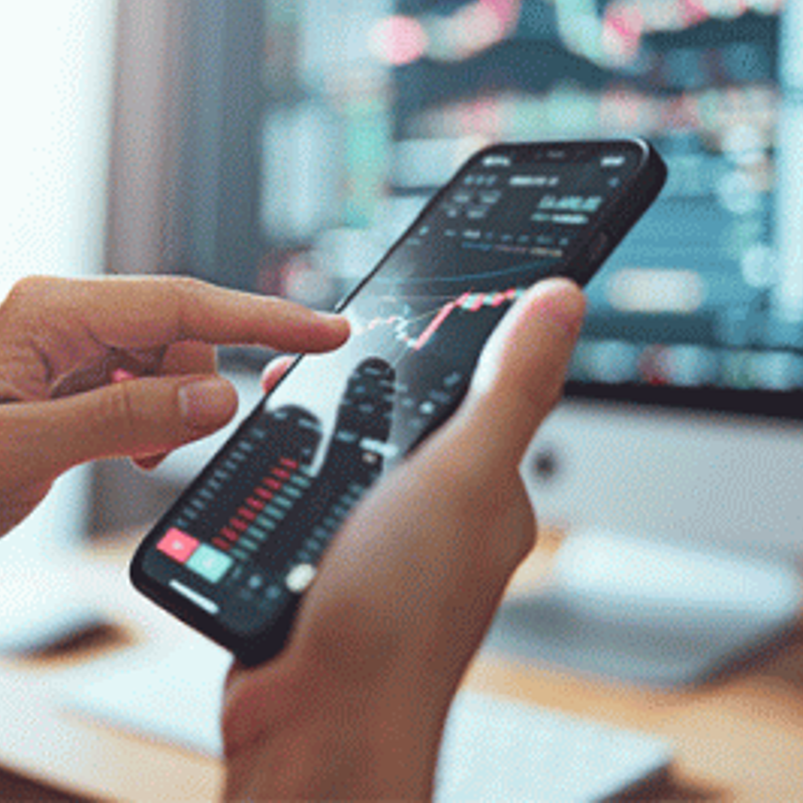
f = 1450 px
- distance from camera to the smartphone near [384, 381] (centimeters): 30
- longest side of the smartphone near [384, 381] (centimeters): 14
